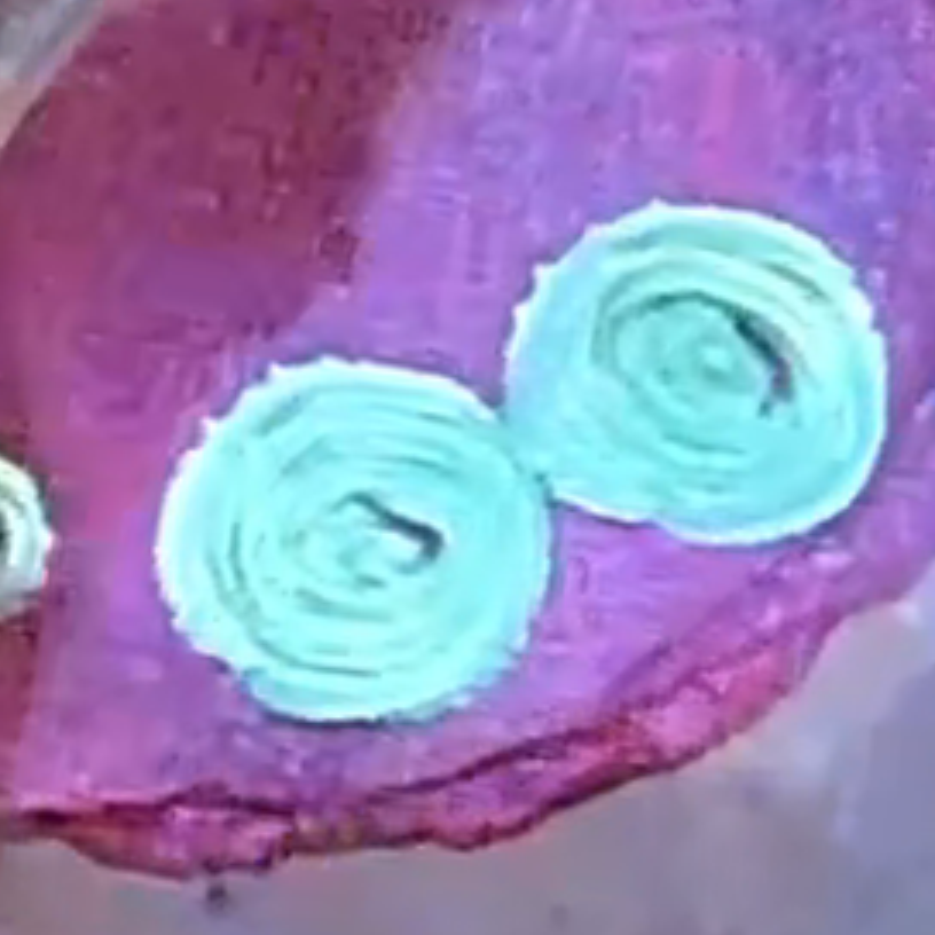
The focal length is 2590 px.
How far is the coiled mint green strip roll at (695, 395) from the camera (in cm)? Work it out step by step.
Edge pixels: (502, 378), (888, 378)
Actual size ~ 7.9 cm
Apparent size = 888 - 502 = 386 px
Depth = focal length * actual size / apparent size = 2590 * 7.9 / 386 = 53.0 cm
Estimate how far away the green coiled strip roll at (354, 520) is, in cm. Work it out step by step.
Edge pixels: (154, 547), (553, 545)
Actual size ~ 8.0 cm
Apparent size = sqrt((553 - 154)**2 + (547 - 545)**2) = 399 px
Depth = focal length * actual size / apparent size = 2590 * 8.0 / 399 = 51.9 cm
